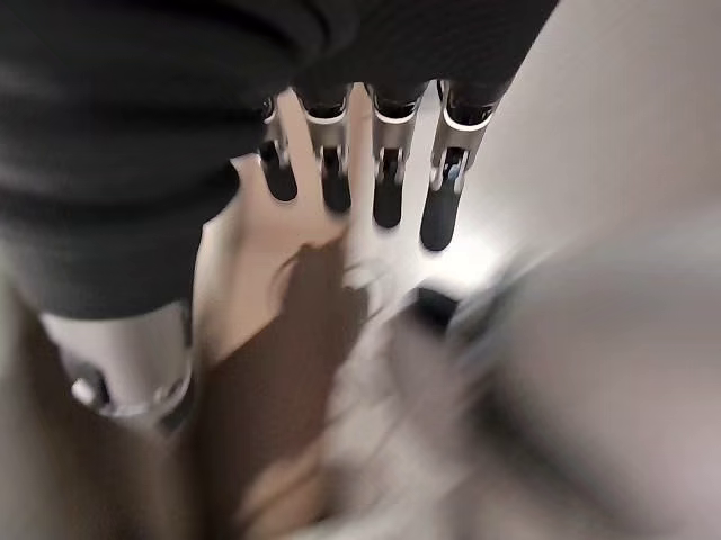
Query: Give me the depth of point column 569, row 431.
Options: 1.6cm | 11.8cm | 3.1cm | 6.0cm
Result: 11.8cm
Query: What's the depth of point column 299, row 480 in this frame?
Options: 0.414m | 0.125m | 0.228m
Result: 0.228m
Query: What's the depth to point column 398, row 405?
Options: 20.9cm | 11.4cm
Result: 20.9cm
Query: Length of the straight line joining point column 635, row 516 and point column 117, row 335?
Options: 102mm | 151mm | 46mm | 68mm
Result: 151mm
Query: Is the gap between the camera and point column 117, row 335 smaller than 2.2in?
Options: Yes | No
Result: No
